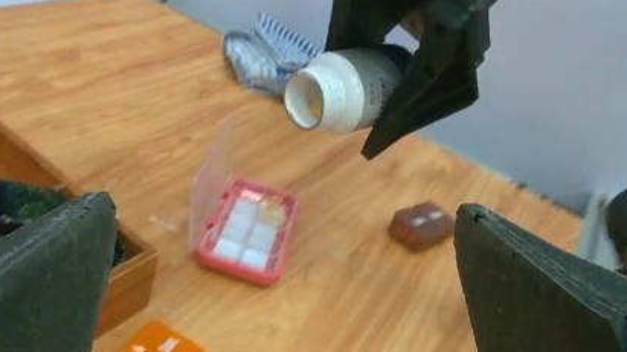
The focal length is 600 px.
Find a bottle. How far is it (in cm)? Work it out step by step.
Position in the image: (339, 93)
Edge pixels: (284, 99), (397, 85)
Size in pixels = √((397 - 284)² + (99 - 85)²) = 114 px
Physical size ≈ 6.9 cm
Depth = focal length × physical size / size in pixels = 600 × 6.9 / 114 = 36.3 cm
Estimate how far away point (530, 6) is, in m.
0.73
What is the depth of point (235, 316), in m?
0.41
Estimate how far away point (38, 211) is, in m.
0.35
